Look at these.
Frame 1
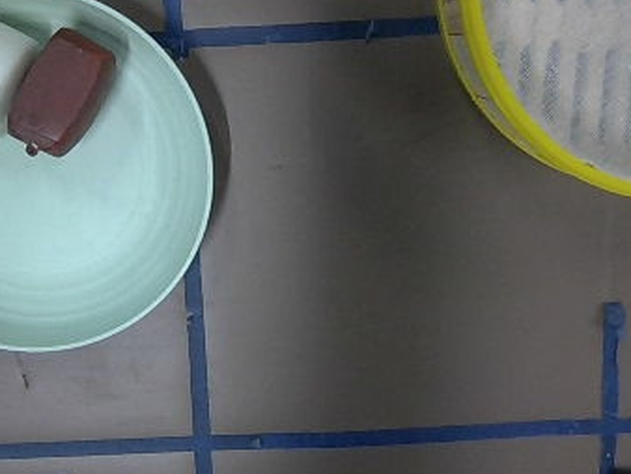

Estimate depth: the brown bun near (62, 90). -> Looks like 0.432 meters.
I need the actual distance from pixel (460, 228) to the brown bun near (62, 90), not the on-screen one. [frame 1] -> Roughly 0.233 meters in a straight line.
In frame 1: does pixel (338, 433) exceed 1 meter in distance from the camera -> No.
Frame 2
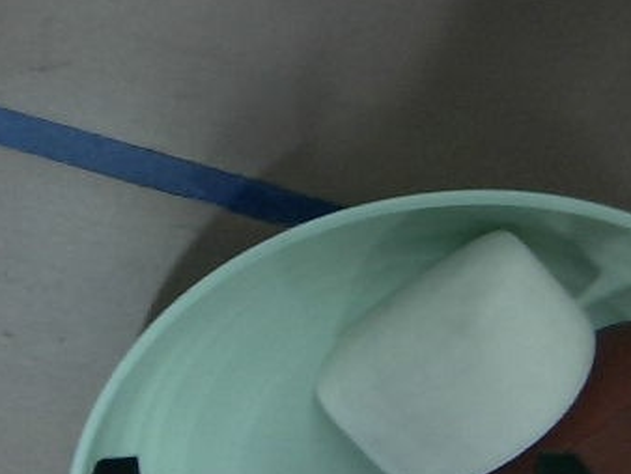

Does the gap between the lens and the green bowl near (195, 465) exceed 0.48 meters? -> No.
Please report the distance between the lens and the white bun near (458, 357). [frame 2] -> The white bun near (458, 357) sits about 0.197 meters away.
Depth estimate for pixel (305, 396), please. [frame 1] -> Roughly 0.520 meters.
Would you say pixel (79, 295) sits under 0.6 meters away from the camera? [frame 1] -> Yes.
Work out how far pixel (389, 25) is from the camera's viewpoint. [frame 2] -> 0.205 meters from the camera.
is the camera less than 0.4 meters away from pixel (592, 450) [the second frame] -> Yes.
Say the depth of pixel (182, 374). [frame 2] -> Its depth is about 0.225 meters.
